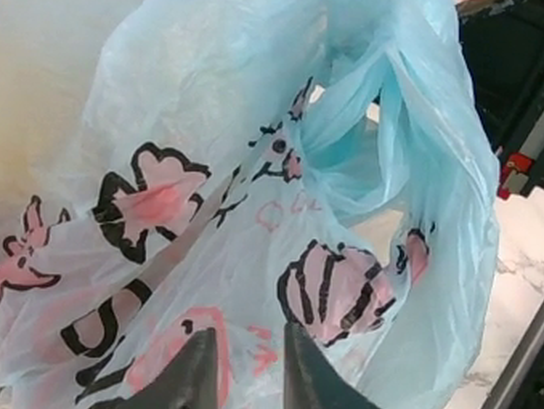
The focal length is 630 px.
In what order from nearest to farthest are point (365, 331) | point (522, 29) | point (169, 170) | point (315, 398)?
point (315, 398)
point (365, 331)
point (169, 170)
point (522, 29)

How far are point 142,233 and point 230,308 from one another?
0.138ft

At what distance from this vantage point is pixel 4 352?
0.688 feet

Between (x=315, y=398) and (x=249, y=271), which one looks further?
(x=249, y=271)

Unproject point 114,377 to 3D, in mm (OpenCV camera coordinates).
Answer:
(-50, 55, 196)

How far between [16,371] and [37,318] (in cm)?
2.1

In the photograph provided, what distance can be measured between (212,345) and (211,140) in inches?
3.01

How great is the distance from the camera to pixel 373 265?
0.587 feet

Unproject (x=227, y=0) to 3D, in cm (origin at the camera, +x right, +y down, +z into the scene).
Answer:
(-1.3, -5.9, 18.8)

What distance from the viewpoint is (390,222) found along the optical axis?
19.4 centimetres

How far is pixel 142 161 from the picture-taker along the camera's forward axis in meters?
0.19

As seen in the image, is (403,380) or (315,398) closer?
(315,398)

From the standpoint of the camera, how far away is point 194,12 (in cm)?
18.6

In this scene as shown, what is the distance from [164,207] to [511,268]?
395 mm

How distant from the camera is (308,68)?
0.21m

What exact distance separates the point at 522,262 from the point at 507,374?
9.5 cm

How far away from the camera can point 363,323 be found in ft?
0.57

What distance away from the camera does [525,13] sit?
0.733 ft

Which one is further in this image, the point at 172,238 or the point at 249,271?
the point at 172,238

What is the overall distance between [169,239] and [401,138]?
79 millimetres

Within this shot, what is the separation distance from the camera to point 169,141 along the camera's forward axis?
0.19 m

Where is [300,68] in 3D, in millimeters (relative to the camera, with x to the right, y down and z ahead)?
(9, -43, 205)

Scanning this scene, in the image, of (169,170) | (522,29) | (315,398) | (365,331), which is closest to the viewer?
(315,398)
